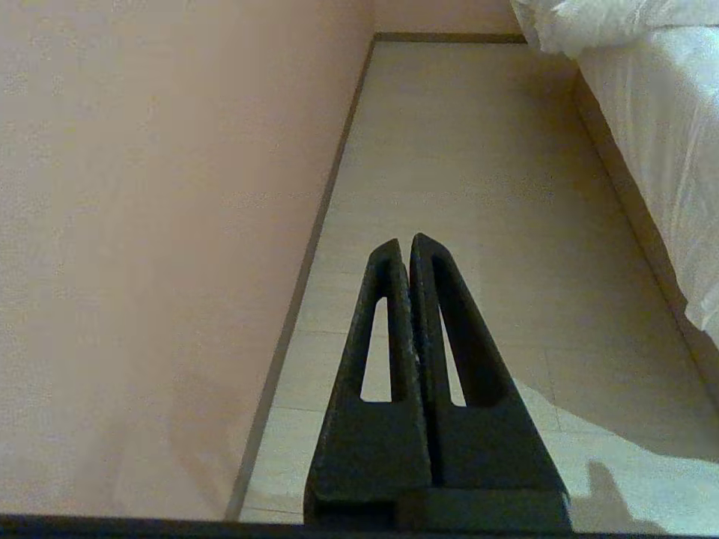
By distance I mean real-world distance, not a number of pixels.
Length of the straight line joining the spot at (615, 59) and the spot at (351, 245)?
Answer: 75.5 centimeters
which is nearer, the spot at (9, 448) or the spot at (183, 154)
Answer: The spot at (9, 448)
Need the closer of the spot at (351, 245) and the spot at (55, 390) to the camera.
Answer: The spot at (55, 390)
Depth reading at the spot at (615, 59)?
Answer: 111.1 centimeters
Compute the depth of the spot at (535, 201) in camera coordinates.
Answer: 140.0 centimeters
